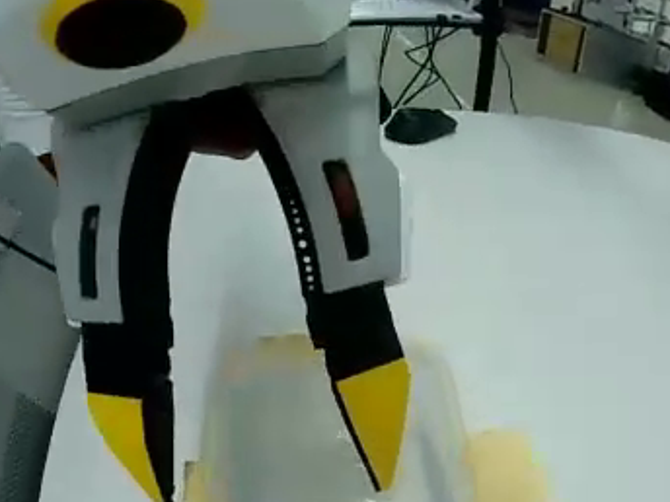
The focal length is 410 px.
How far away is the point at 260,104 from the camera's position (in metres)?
0.10

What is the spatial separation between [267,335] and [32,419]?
0.21 meters

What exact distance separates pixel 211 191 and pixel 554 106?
9.928 ft

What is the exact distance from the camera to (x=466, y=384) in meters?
0.24

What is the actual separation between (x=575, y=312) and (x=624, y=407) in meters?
0.09

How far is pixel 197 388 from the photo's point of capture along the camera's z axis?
25.3 cm

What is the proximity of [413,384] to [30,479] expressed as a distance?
29.9 centimetres

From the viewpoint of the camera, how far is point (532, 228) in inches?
14.33

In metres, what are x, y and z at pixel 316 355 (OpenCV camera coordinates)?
(-0.013, 0.069, 0.266)

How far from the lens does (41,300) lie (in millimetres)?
299

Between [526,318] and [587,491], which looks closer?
[587,491]

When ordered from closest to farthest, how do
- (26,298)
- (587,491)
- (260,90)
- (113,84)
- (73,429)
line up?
(113,84) < (260,90) < (587,491) < (73,429) < (26,298)

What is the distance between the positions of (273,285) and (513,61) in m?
4.40

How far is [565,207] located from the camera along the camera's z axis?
39.3 centimetres

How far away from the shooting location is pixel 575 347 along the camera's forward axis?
0.25 metres

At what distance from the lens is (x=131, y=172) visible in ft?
0.34

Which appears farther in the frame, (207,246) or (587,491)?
(207,246)

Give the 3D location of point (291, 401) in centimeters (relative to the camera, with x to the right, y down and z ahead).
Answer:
(-2.8, 9.2, 24.0)

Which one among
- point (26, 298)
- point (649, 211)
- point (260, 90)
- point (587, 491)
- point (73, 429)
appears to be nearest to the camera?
point (260, 90)

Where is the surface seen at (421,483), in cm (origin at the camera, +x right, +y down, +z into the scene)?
(4.6, 12.5, 19.3)

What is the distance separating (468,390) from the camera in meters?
0.24

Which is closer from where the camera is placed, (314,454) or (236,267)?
(314,454)

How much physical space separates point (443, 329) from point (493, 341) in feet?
0.12
